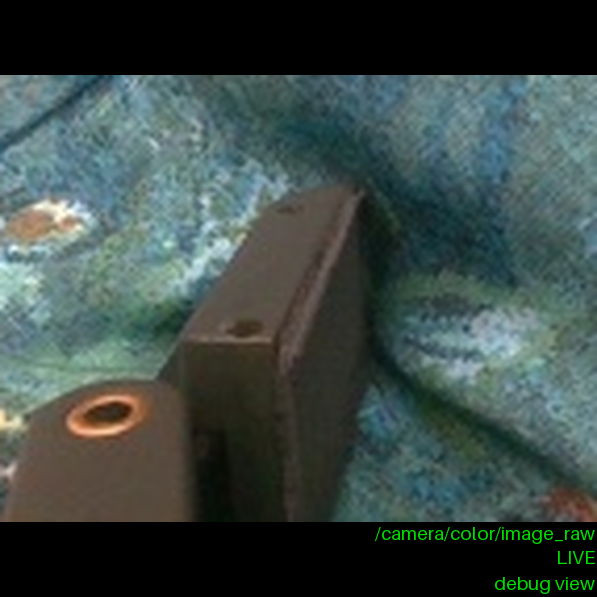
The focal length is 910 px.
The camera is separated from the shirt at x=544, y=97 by 8.2 cm.
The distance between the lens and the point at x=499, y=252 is 8.8 cm.
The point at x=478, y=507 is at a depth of 9.1 cm.
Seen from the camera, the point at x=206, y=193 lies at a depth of 10.4 cm.
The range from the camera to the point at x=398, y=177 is 9.1 cm.
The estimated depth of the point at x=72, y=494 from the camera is 6.5 cm.
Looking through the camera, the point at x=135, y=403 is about 7.4 cm away.
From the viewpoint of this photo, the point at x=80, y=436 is 7.0 cm away.
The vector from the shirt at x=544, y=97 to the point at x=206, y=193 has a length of 4.0 cm.
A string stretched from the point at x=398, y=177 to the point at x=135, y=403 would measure 3.4 cm.
